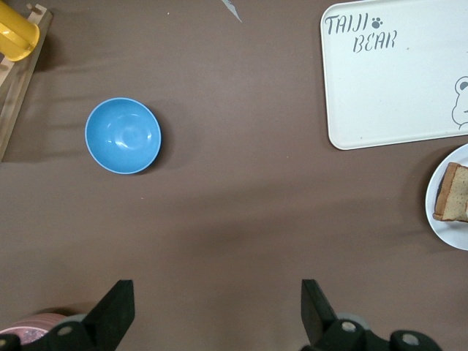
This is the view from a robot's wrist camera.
**Question:** Camera-to-cream bear tray range?
**Answer:** 53.5 centimeters

**Question:** How far away does the blue bowl sit from the point where this was shot?
**Answer:** 53.6 centimeters

**Question:** the blue bowl how wide
**Answer:** 13.3 centimeters

